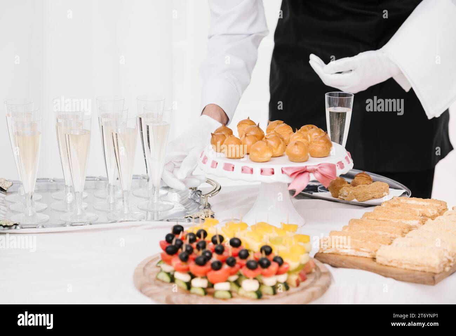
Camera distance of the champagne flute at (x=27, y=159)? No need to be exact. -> 1.4 m
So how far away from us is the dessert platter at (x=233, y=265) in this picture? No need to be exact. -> 1.2 m
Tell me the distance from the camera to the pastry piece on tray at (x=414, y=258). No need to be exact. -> 1.3 m
